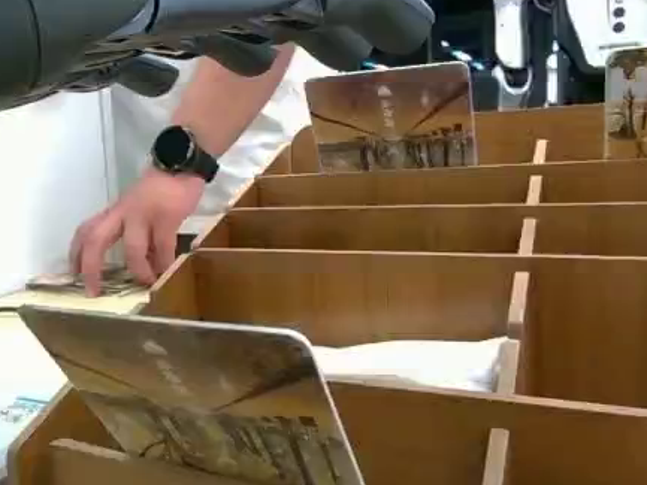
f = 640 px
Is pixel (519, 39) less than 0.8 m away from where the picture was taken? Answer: No.
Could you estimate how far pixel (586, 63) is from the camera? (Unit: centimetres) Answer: 183.8 cm.
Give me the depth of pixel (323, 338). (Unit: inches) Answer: 7.3 in.
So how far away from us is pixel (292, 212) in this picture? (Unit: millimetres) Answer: 209 mm.
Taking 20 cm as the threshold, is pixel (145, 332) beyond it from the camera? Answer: No.
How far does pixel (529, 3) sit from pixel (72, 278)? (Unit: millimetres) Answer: 1618 mm.
